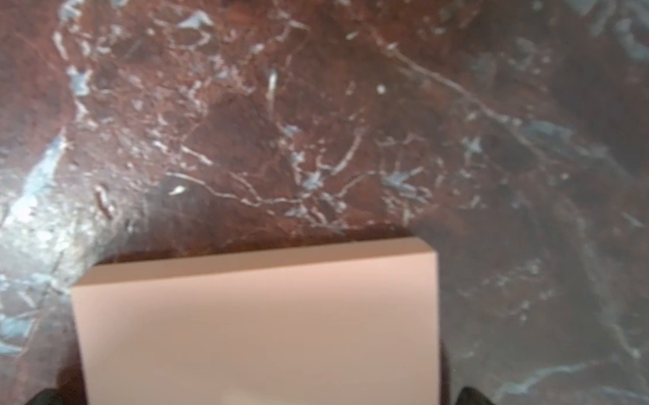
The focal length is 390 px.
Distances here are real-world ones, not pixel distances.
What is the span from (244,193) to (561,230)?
0.076 metres

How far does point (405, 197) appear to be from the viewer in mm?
96

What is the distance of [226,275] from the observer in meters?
0.081

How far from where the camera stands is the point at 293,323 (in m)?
0.085

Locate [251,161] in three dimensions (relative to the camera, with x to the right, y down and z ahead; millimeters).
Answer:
(-17, -9, 87)

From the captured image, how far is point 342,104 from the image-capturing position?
0.089 metres

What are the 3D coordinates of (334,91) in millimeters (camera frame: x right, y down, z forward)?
(2, -23, 88)

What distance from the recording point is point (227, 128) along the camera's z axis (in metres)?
0.085

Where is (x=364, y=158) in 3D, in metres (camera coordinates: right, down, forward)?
(0.008, -0.010, 0.092)

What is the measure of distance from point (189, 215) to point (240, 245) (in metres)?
0.013

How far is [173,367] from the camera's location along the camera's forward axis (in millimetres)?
82

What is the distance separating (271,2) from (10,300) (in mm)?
88

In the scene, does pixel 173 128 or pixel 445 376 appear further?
pixel 445 376

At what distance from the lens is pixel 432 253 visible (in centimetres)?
9.0

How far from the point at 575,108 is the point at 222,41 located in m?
0.081

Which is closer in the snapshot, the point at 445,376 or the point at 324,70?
the point at 324,70

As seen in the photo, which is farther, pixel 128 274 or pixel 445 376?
pixel 445 376

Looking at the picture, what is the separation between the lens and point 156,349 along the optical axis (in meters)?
0.080

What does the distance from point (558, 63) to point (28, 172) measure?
121 millimetres

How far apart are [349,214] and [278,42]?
0.039m

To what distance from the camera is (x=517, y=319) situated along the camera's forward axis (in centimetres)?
10.8
